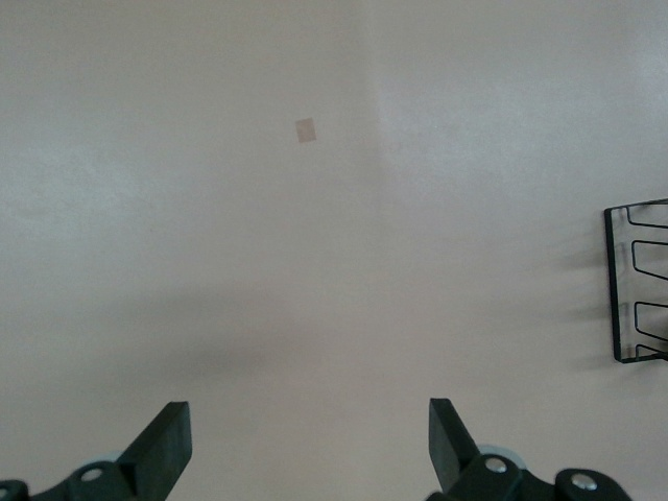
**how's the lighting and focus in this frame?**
Lighting is soft and a bit dim with faint glare and shadows on the surface, and the focus looks reasonably sharp.

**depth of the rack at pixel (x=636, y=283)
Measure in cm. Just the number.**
57.6

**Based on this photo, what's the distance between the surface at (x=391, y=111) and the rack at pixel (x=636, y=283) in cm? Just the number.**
42.7

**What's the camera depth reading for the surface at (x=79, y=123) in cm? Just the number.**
53.8

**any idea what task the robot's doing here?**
Can't tell for sure; the gripper is open with nothing held between its fingers.

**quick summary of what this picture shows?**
Two dark gripper fingers at the bottom edge over a plain pale surface, with a small tan square near the upper middle and part of a black wire rack at the right edge.

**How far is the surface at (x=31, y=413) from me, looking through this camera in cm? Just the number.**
58.4

